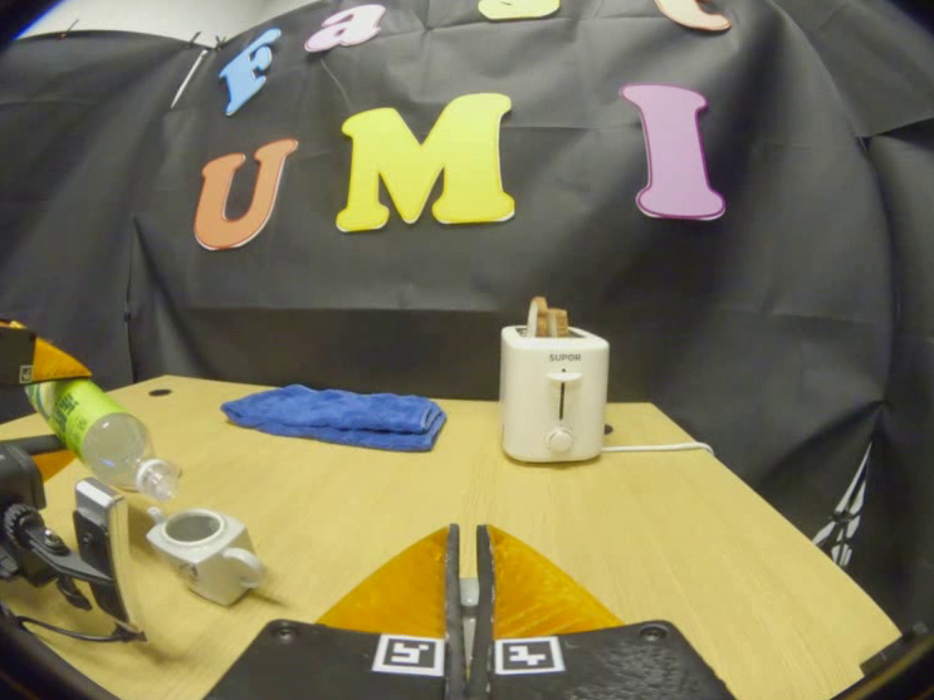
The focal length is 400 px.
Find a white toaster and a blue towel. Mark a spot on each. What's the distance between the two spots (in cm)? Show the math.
White toaster: at (556, 366), depth ≈ 43.5 cm
Blue towel: at (361, 420), depth ≈ 53.9 cm
Difference in the image plane ≈ 26.6 cm
Depth difference = 53.9 - 43.5 = 10.4 cm
Straight-line distance = √(difference in the image plane² + depth difference²) = √(26.6² + 10.4²) = 28.6 cm
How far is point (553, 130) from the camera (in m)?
0.593
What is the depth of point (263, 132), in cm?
73.5
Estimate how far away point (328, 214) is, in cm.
71.5
